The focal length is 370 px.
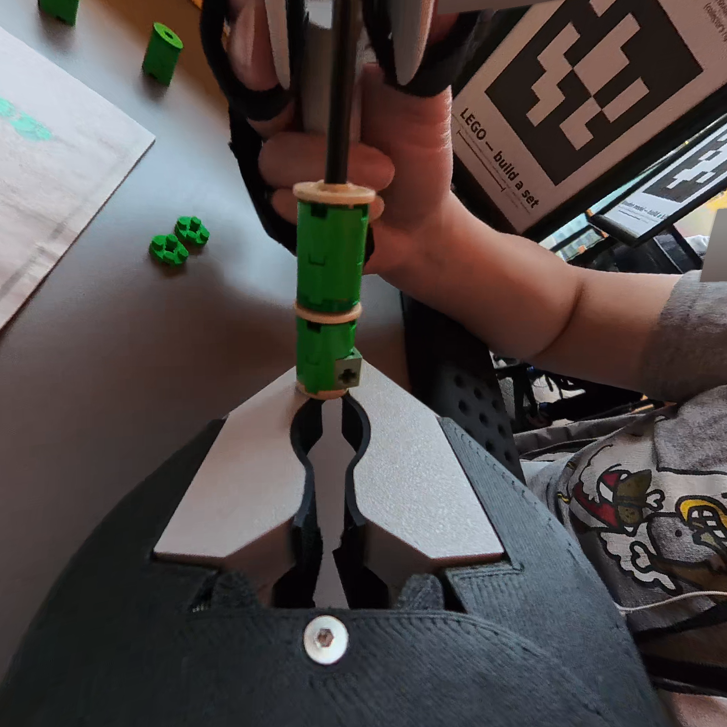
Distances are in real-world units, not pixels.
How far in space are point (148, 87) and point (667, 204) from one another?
80.8cm

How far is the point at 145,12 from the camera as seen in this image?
0.806ft

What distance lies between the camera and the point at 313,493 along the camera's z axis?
0.074 metres

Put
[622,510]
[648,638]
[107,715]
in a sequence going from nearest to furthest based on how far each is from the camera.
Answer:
[107,715] < [648,638] < [622,510]

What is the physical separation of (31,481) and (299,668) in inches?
3.93

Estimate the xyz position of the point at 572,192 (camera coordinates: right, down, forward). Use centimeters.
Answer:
(26.8, -22.0, 51.8)

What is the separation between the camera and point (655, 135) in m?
0.462

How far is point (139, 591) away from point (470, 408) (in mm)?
229

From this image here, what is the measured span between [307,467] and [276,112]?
0.351ft

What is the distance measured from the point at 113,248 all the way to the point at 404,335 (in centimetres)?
19.4

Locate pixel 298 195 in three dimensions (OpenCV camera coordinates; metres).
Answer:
(-0.014, -0.033, 0.074)

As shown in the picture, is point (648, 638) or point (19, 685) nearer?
point (19, 685)

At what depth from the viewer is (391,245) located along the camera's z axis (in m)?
0.200

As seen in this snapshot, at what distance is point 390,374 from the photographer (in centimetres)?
24.7

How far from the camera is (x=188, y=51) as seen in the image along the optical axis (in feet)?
0.855

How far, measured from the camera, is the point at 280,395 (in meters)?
0.103

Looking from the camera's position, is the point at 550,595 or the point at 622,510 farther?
the point at 622,510

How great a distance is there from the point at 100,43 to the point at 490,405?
0.325 metres

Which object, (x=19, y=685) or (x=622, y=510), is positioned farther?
(x=622, y=510)

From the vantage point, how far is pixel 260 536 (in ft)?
0.211

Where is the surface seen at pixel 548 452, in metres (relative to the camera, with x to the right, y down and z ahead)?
(0.264, 0.133, 0.553)

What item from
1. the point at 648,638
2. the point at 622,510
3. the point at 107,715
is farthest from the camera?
the point at 622,510

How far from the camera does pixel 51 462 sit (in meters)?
0.101
